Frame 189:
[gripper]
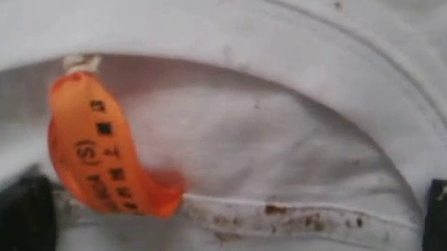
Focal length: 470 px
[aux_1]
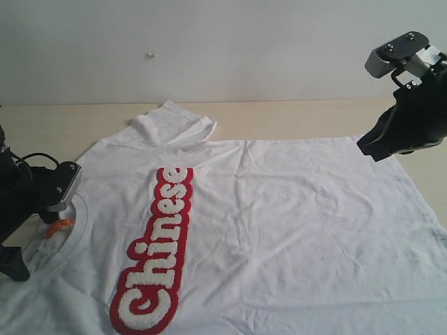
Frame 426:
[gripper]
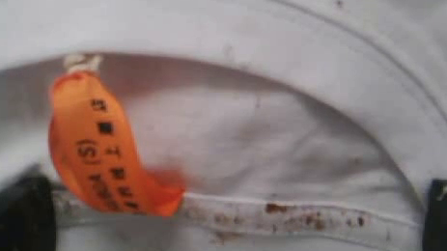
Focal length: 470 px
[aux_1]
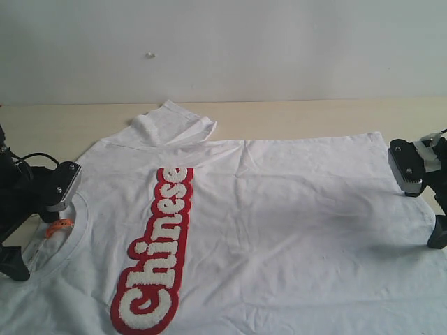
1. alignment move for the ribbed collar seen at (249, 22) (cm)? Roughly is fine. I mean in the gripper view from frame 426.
right by 0, up by 5
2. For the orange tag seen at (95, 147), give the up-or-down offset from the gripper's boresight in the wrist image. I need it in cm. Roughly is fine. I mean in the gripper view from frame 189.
up by 3
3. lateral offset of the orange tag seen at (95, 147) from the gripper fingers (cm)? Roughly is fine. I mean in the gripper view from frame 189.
left by 3
